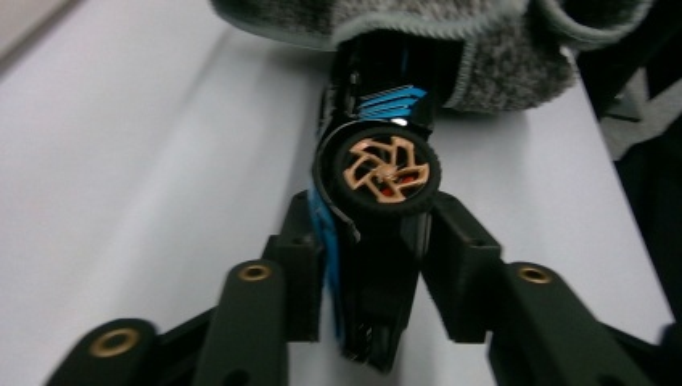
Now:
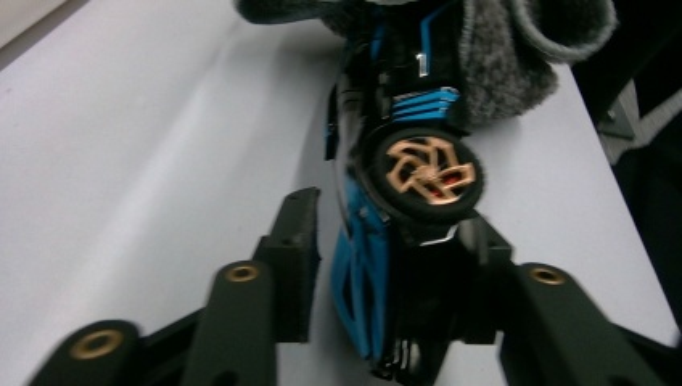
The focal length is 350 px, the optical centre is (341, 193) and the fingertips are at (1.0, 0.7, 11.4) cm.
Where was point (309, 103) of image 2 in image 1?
[300, 106]
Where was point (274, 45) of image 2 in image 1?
[265, 49]
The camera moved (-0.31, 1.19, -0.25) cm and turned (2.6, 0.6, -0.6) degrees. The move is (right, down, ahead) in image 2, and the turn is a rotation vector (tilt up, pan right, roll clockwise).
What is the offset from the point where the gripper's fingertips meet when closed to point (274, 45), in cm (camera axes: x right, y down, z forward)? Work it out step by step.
Same point in image 1: (265, 49)
Lens distortion: small
With the camera's turn undone = (265, 49) rotated by (-2.6, -0.6, 0.6) degrees = (264, 66)
Shift in y = 66 - 45 = 21 px
Pixels from centre = 66 - 193 = -127 px
Depth = (focal length · move down - pixels from centre · move ahead) / shift = (350 · 1.19 - (-127) · (-0.25)) / 21 = (416.5 - 31.75) / 21 = 384.75 / 21 = 18.3 cm
Right of the camera = (x - centre x) · depth / focal length = (274 - 341) · 18.3 / 350 = -3.5 cm
Down from the camera = (y - centre y) · depth / focal length = (45 - 193) · 18.3 / 350 = -7.7 cm
Offset = (right, down, depth) - fingertips = (-3.5, -7.7, 18.3) - (1.0, 0.7, 11.4) = (-4.5, -8.4, 6.9) cm
Between the fingers? no
